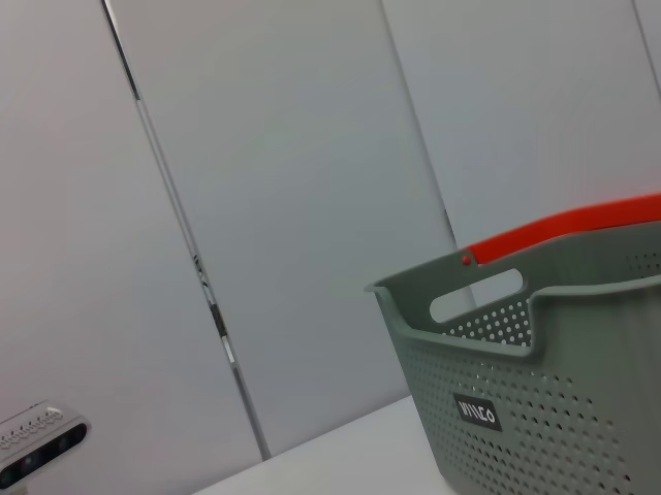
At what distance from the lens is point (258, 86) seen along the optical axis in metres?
0.85

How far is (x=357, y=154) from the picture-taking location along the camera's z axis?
0.88 m

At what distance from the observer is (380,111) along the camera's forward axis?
89.6 cm

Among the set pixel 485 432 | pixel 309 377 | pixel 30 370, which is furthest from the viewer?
pixel 309 377

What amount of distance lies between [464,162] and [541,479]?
20.22 inches

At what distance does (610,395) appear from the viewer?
320 millimetres

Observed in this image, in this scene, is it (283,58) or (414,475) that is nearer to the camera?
(414,475)

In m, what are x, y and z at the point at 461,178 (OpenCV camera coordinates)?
(0.171, -0.097, 0.860)

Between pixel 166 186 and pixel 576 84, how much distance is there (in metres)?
0.50

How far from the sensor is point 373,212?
0.89 m

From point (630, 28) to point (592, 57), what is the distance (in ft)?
0.17

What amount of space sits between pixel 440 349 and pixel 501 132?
38.4 cm

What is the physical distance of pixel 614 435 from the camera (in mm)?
329

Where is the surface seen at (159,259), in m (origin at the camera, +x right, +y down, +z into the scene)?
(-0.228, 0.013, 0.808)

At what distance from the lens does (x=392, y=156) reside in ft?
2.95

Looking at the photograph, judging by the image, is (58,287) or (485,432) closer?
(485,432)

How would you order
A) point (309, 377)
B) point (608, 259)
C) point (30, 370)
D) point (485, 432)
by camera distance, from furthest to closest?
1. point (309, 377)
2. point (30, 370)
3. point (608, 259)
4. point (485, 432)

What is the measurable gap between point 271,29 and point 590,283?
52.5 centimetres

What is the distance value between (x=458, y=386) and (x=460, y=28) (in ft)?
1.59

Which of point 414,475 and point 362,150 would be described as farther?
point 362,150

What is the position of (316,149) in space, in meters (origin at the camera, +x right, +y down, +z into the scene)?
(-0.028, -0.140, 0.868)

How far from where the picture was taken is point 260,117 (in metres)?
0.85

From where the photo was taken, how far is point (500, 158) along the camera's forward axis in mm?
773
